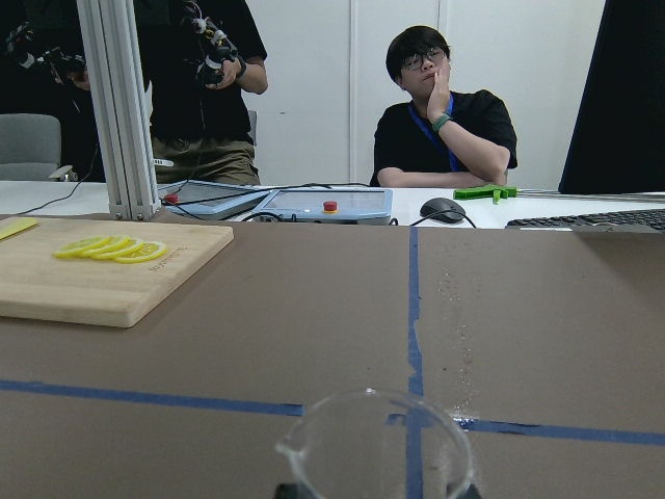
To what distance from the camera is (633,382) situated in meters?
0.332

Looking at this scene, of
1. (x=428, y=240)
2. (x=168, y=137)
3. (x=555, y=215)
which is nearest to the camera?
(x=428, y=240)

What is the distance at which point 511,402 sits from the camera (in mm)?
313

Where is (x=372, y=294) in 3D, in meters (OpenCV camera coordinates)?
(0.038, 0.045, 0.467)

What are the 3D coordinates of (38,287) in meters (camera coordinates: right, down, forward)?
(-0.275, 0.037, 0.447)

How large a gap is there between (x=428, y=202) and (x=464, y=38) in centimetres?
157.4

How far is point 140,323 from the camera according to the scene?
1.371 feet

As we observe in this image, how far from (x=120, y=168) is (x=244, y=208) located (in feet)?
1.452

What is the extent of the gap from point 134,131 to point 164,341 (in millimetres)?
371

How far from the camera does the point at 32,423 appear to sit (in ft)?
0.982

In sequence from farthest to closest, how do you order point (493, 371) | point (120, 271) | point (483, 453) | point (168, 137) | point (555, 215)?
point (168, 137) > point (555, 215) > point (120, 271) > point (493, 371) > point (483, 453)

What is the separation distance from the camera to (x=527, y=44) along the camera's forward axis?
7.498 feet

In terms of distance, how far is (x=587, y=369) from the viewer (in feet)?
1.133

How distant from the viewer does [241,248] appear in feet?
1.948

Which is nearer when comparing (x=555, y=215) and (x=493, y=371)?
(x=493, y=371)

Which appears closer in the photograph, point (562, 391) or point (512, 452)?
point (512, 452)

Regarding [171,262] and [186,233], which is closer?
[171,262]

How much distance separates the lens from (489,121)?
1.483 meters

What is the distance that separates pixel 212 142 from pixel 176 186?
49.3cm

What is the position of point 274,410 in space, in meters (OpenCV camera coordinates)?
(-0.038, 0.104, 0.309)

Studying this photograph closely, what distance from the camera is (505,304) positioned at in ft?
1.457

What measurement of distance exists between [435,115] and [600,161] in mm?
836

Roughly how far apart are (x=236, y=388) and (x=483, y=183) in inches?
48.48
